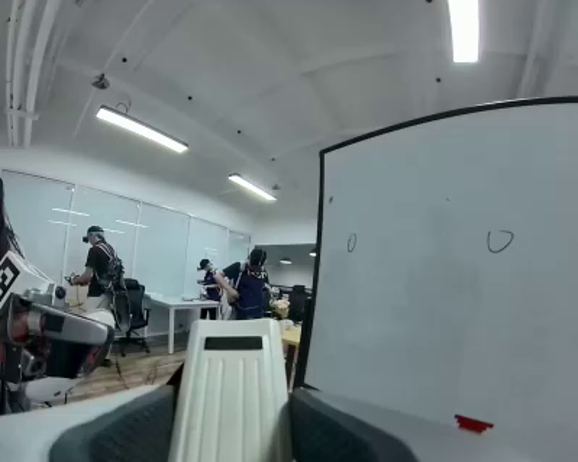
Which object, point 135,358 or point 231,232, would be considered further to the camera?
point 231,232

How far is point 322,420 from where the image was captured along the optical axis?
0.061 meters

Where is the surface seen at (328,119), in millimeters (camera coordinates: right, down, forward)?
(728, -1953, 3892)

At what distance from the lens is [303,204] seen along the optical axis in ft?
19.114

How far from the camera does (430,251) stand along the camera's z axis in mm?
633

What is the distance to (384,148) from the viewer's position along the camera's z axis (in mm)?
808

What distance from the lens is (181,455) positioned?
48 mm

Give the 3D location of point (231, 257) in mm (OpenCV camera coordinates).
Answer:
(-1476, 649, 5491)

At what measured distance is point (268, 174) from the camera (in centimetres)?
544.5

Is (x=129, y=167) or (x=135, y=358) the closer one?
(x=135, y=358)

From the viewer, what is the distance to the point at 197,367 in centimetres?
7.9

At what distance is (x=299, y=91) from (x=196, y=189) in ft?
9.540

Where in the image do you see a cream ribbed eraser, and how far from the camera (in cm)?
(228, 433), 5.9 cm

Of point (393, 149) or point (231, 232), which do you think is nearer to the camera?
point (393, 149)

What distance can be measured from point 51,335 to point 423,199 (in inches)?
35.37

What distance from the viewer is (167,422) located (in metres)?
0.057

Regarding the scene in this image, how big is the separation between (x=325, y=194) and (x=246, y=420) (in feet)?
2.945

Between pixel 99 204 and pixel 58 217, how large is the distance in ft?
2.436

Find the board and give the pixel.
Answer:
[523,274]
